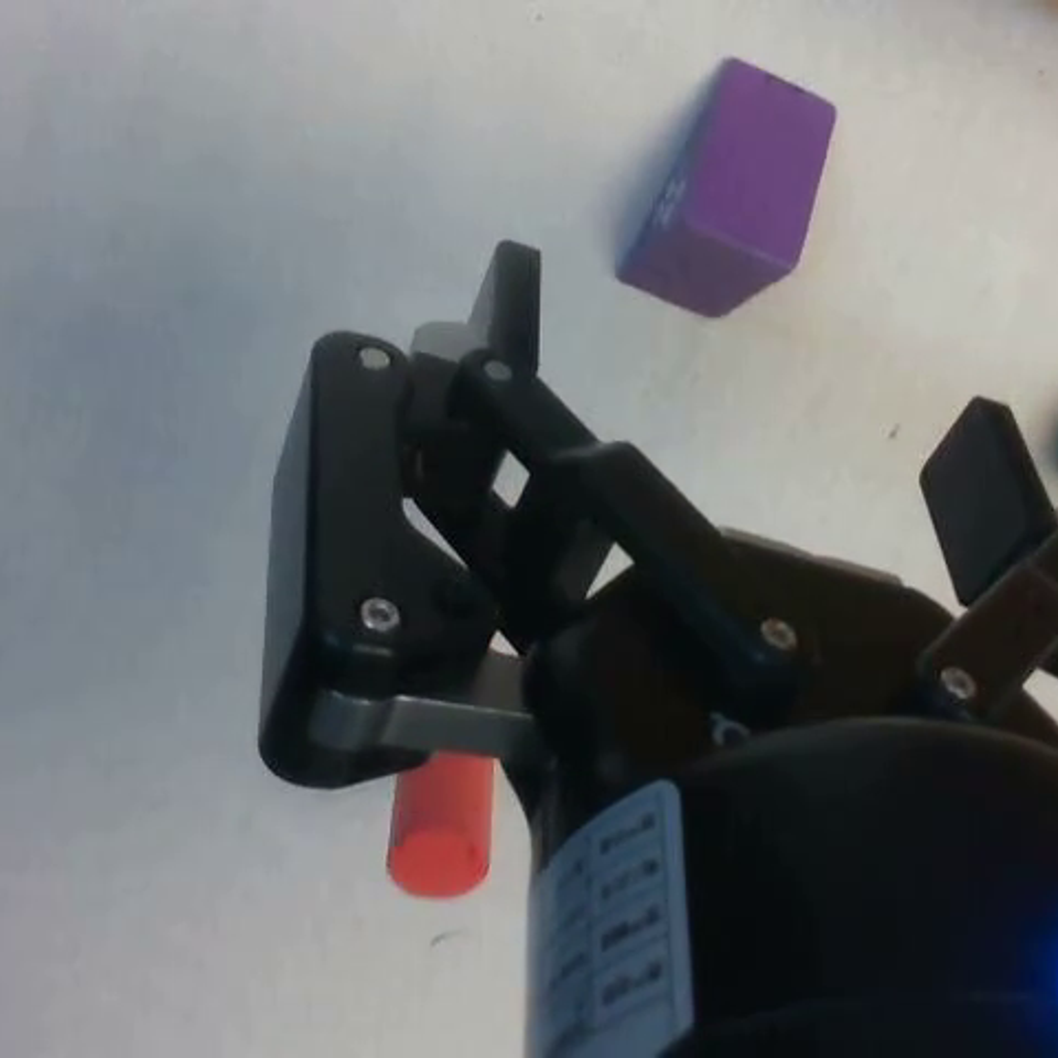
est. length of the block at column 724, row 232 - 0.055 m
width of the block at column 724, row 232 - 0.033 m
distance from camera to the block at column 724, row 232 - 0.286 m
